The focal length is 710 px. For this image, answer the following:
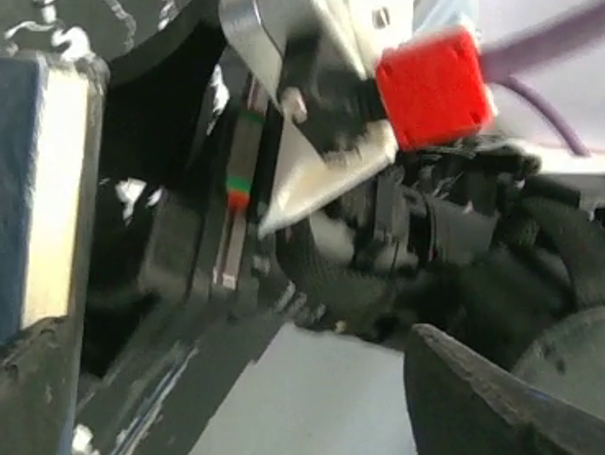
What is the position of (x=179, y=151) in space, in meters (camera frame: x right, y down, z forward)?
(-0.046, -0.028, 0.260)

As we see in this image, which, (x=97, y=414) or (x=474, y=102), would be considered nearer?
(x=474, y=102)

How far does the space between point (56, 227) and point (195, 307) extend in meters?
0.044

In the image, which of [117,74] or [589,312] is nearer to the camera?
[589,312]

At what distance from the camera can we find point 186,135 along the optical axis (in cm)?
25.0

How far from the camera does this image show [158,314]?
189 mm

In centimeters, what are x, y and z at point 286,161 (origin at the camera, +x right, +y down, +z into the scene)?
(-0.5, -1.7, 18.9)

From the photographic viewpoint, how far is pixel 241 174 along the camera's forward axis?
0.189m

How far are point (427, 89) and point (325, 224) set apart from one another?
0.245 feet

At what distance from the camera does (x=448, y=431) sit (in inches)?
4.61

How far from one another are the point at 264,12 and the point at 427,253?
10.9 cm

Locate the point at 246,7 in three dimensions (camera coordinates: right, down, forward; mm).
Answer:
(-12, -44, 144)

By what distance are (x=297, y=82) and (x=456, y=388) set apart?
71mm

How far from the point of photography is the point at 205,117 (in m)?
0.242

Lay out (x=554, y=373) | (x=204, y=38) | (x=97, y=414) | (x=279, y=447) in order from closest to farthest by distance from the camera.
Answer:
(x=554, y=373) → (x=204, y=38) → (x=97, y=414) → (x=279, y=447)

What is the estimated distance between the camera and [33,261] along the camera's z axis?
0.493ft

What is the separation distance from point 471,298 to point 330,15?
0.331 feet

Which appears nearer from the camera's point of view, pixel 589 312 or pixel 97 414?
pixel 589 312

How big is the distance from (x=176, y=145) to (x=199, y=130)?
16 millimetres

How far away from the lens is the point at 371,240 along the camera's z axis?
0.219 meters

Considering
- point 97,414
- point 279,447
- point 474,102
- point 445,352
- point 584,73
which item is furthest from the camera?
point 584,73

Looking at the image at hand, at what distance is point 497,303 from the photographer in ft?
0.649

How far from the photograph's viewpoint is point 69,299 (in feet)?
0.532
